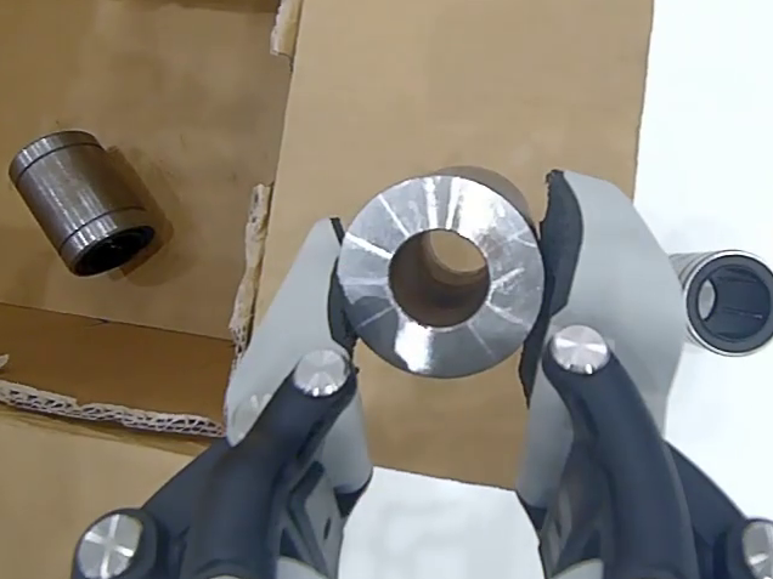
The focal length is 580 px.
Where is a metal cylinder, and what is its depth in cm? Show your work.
Pixel: (65, 179)
Endpoints: (40, 137), (123, 263)
Span in pixels = sqrt((123 - 40)^2 + (263 - 137)^2) = 151 px
Physical span: about 8.3 cm
Depth = focal length * physical span / span in pixels = 580 * 8.3 / 151 = 31.9 cm
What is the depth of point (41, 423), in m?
0.199
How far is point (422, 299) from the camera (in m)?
0.110
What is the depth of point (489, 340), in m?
0.102
